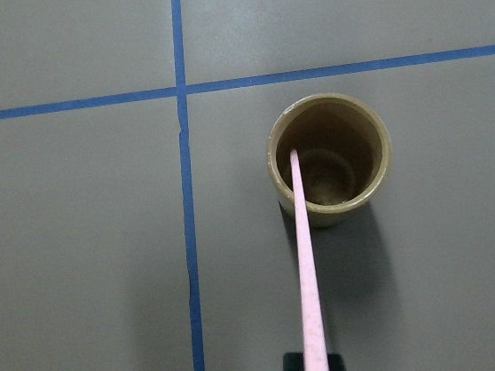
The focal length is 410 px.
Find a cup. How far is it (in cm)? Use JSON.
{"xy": [341, 139], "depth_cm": 34.7}
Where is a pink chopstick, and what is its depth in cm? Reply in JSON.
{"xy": [313, 330], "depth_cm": 13.3}
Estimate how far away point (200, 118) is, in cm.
42.0
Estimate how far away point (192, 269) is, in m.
0.387
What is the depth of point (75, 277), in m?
0.390
